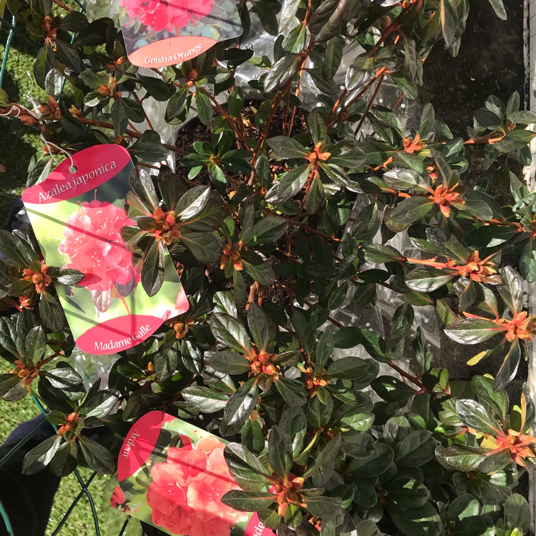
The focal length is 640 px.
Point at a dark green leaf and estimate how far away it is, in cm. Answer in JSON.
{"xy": [248, 500], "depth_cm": 30.1}
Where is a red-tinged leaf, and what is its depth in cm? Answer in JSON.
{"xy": [473, 330], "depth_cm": 31.8}
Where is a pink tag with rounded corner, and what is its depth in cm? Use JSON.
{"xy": [98, 252], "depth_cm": 33.2}
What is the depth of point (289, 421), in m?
0.315
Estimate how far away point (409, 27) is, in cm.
32.7
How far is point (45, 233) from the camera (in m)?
0.333
